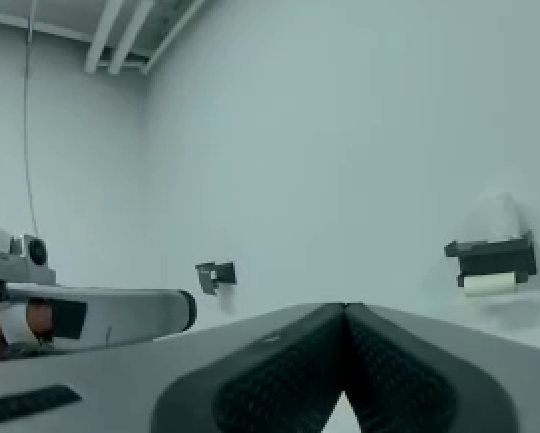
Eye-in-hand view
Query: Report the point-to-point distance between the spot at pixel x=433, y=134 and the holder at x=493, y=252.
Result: About 0.33 m.
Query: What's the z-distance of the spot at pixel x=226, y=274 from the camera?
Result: About 1.47 m.
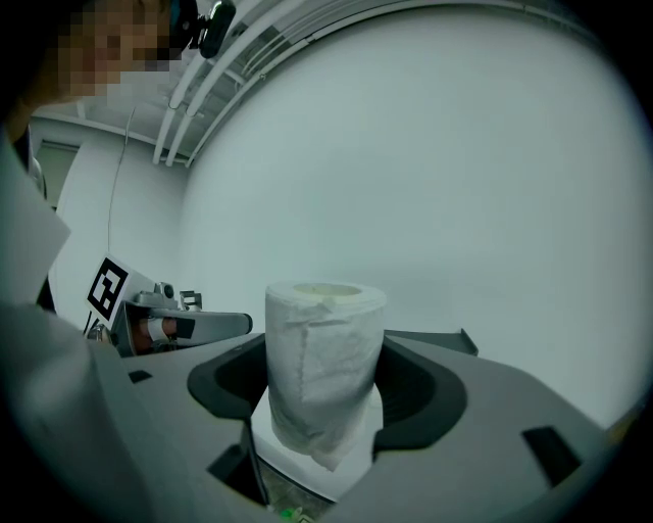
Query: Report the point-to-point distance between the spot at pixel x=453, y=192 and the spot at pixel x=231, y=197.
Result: About 0.83 m.
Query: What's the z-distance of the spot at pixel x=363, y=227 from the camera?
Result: About 0.31 m.
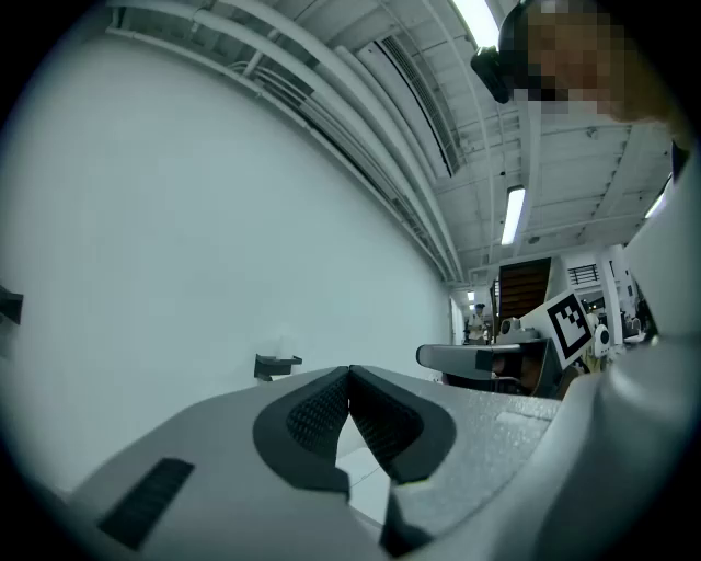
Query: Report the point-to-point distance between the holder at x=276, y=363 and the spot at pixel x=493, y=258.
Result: About 4.48 m.
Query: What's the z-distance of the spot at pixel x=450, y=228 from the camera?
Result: About 2.59 m.
